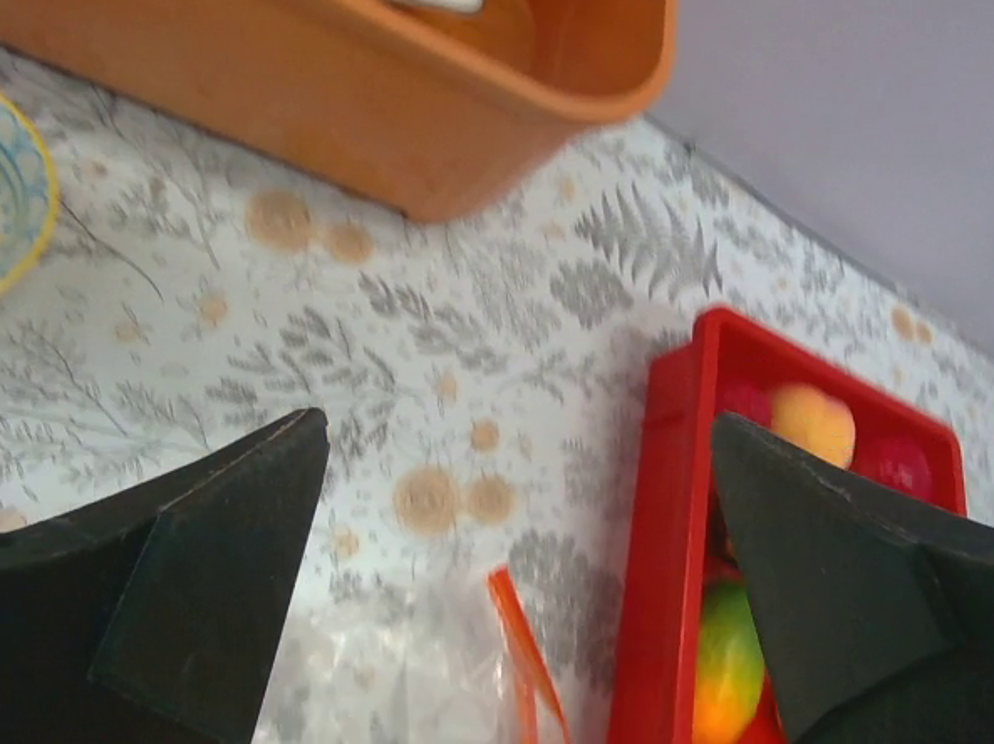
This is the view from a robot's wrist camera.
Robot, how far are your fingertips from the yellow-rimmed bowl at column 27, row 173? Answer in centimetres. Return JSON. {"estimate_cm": 26.5}
